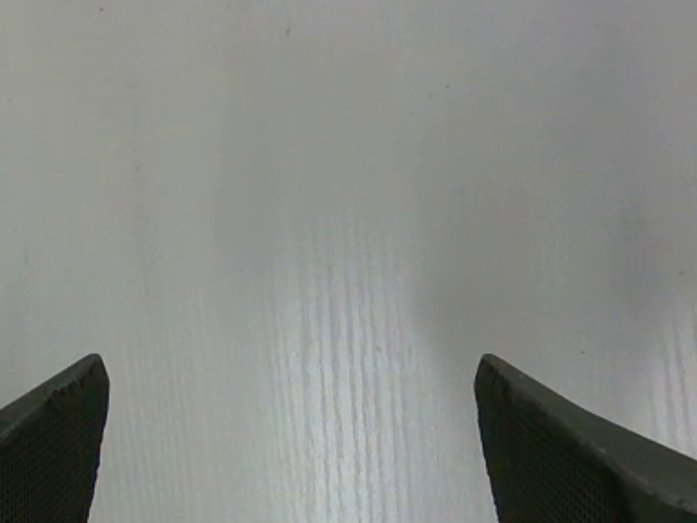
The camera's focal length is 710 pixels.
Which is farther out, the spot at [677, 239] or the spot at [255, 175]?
the spot at [255, 175]
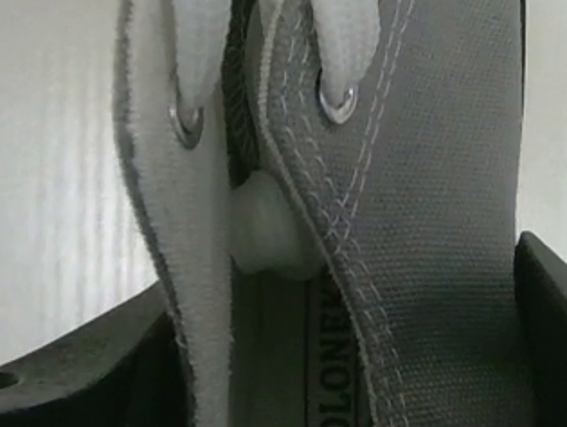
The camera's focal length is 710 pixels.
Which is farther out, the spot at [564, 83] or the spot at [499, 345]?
the spot at [564, 83]
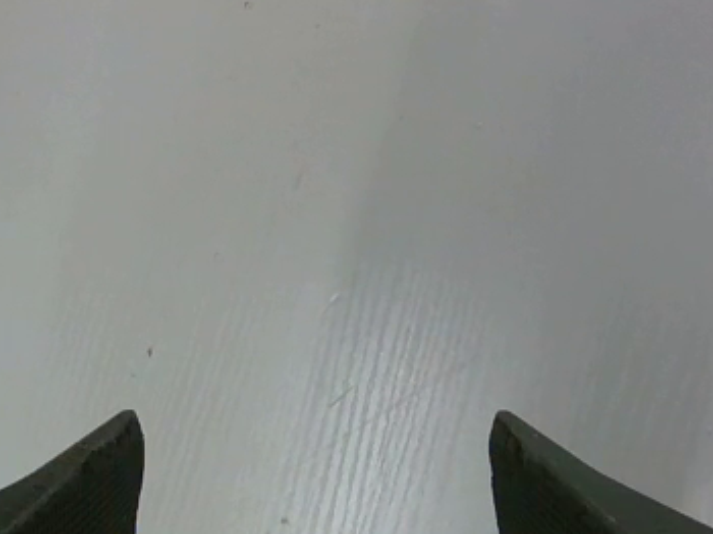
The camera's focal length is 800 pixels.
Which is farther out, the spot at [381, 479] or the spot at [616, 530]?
the spot at [381, 479]
